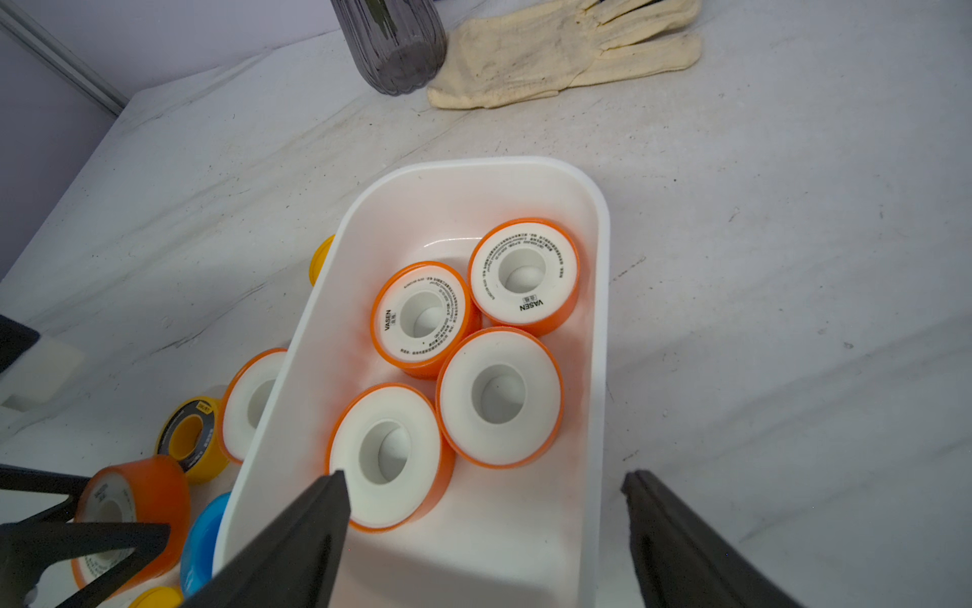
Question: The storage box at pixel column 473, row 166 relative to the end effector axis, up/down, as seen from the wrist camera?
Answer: up: 0.061 m

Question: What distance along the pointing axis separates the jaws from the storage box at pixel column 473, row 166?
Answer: roughly 0.163 m

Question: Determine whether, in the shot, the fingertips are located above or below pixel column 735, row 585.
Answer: above

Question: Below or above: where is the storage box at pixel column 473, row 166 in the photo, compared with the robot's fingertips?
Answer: above

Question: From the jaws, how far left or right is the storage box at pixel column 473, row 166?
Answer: left: 0.006 m

